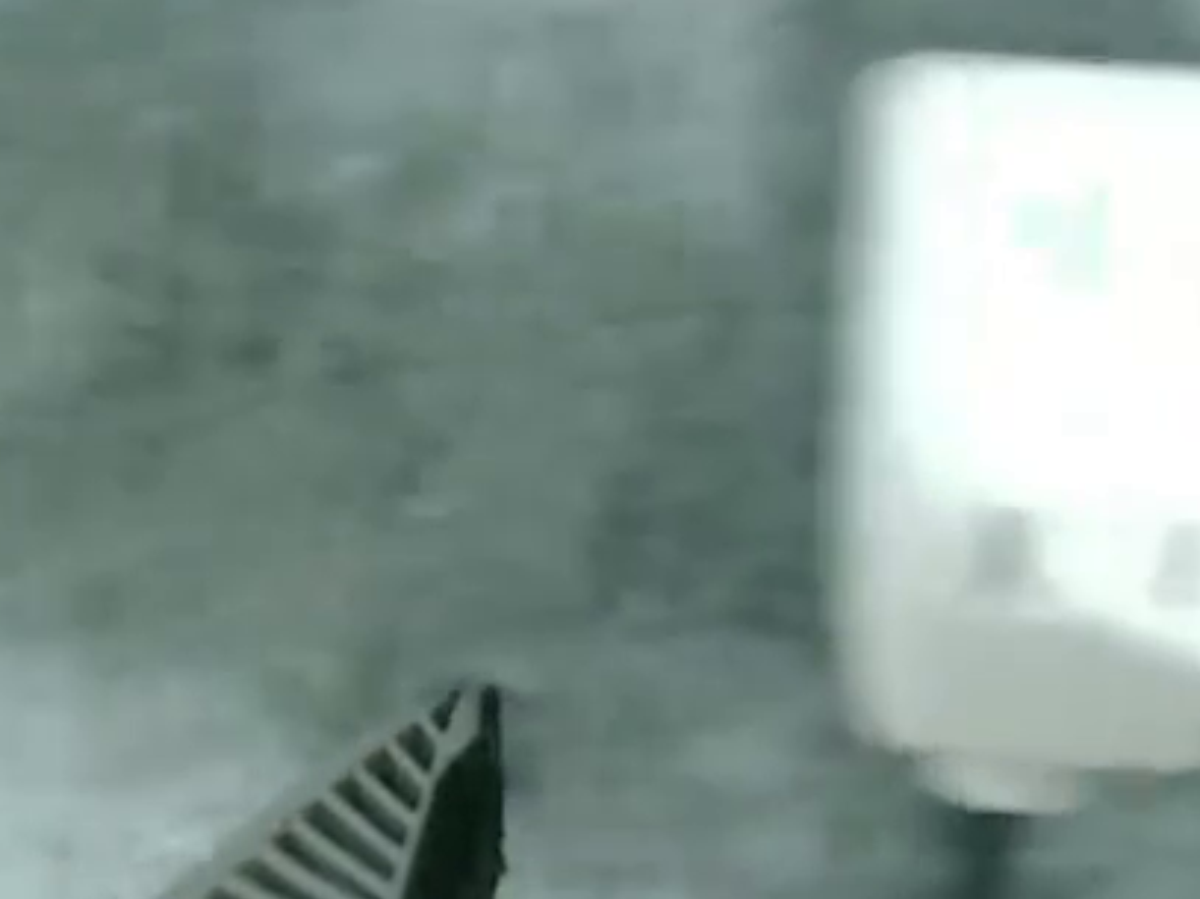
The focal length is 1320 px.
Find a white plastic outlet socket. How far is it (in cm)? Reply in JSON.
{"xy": [1118, 275], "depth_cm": 8.5}
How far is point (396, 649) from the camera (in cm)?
12.0
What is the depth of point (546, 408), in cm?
11.2
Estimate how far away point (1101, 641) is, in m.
0.095
